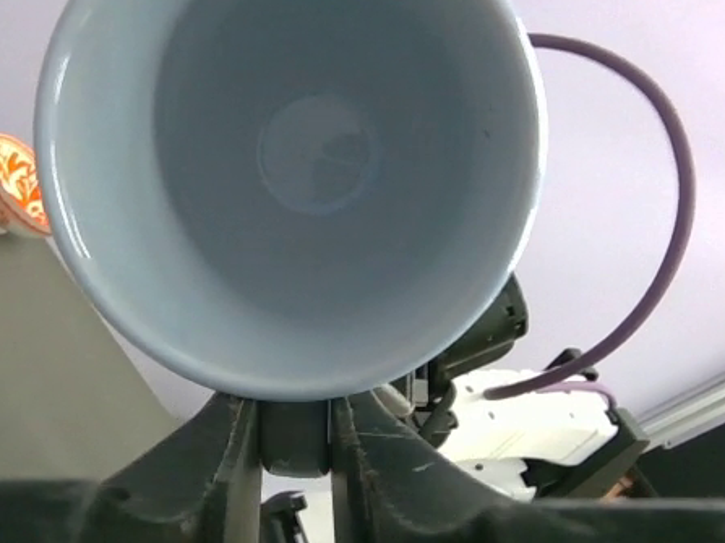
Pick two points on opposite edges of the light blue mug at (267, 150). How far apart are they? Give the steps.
Actual size: about 8.1 cm
Edge pixels: (38, 150), (544, 150)
Apparent size = 544 - 38 = 506 px
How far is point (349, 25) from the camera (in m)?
0.120
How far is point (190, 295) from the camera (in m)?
0.124
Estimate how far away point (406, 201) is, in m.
0.129
